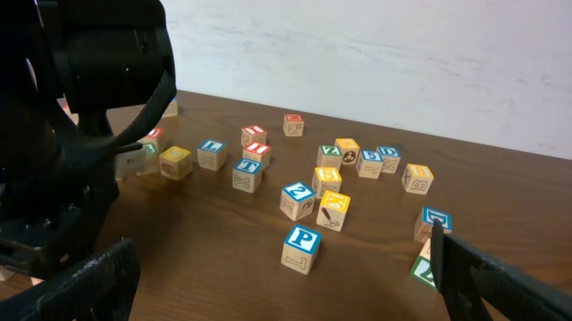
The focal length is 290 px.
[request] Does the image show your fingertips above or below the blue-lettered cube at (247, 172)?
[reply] The fingertips appear below the blue-lettered cube at (247, 172) in the image.
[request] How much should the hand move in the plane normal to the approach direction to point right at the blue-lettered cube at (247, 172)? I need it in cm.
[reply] Move 4.6 cm to the left and 9.3 cm down.
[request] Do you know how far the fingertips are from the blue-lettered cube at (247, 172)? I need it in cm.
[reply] I estimate 27.0 cm.
